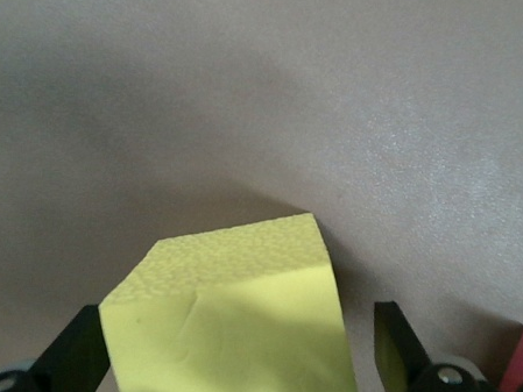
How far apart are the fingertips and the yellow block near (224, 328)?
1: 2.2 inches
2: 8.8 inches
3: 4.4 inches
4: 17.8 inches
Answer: 1
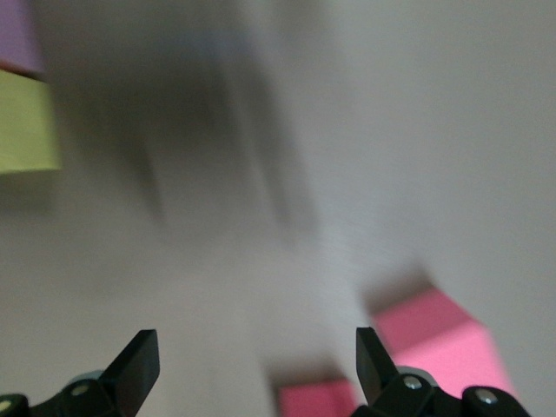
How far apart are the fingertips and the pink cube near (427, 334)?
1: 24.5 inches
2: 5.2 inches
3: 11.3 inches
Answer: 2
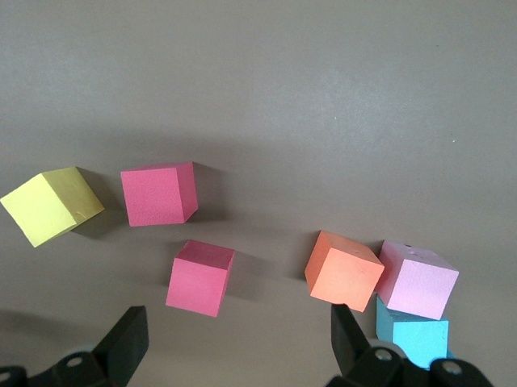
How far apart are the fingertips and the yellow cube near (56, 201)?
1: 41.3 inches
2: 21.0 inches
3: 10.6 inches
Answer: 3
